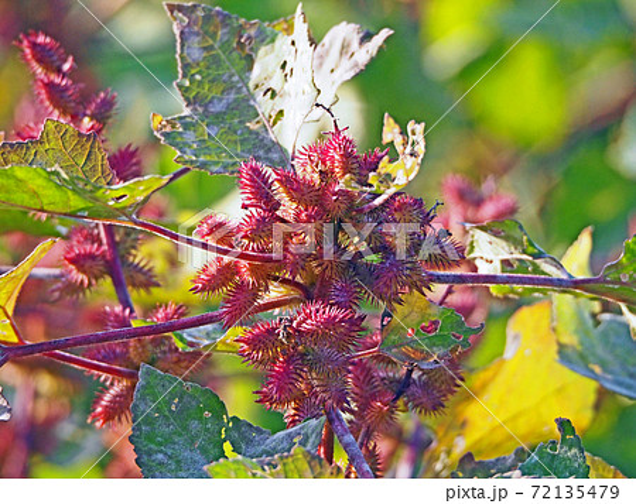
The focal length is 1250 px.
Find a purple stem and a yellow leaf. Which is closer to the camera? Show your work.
Purple stem: at (116, 268), depth ~ 49.8 cm
Yellow leaf: at (515, 397), depth ~ 57.1 cm
Comparison: 49.8 < 57.1
Closer: purple stem
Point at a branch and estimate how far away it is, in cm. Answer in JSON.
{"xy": [512, 280], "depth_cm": 43.6}
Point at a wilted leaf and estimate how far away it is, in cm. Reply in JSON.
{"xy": [198, 428], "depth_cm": 43.3}
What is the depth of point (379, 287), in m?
0.422
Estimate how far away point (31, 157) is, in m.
0.439
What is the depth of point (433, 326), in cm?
43.5
